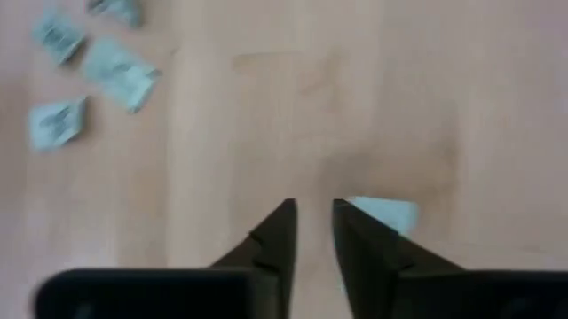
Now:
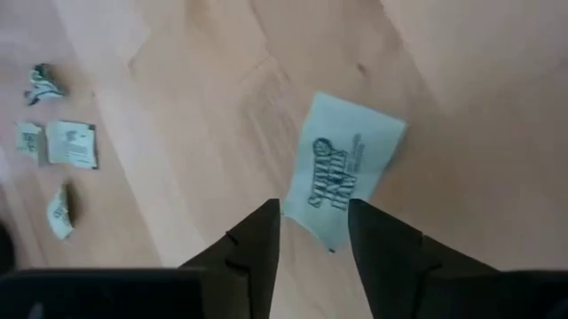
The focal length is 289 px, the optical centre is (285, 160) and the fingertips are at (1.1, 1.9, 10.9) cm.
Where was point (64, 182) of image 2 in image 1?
[87, 98]
